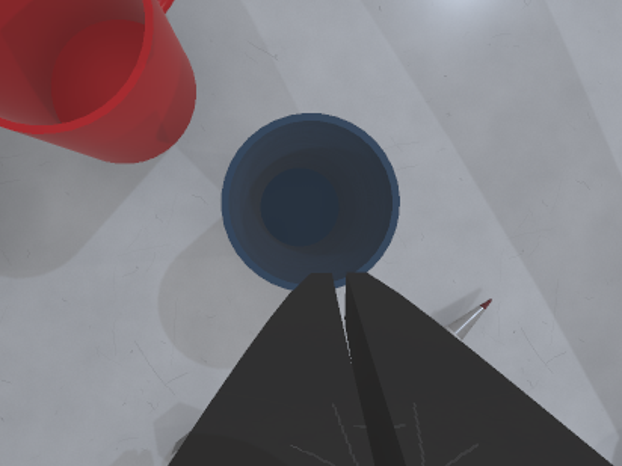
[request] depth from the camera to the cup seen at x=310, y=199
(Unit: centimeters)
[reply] 28.4 centimeters
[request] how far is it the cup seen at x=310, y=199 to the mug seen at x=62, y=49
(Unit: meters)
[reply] 0.155 meters
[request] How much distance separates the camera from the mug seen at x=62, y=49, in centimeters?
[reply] 27.2 centimeters
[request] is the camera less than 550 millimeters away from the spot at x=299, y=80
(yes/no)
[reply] Yes
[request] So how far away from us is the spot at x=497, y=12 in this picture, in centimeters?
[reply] 29.3 centimeters
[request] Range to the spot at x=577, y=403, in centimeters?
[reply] 30.4 centimeters
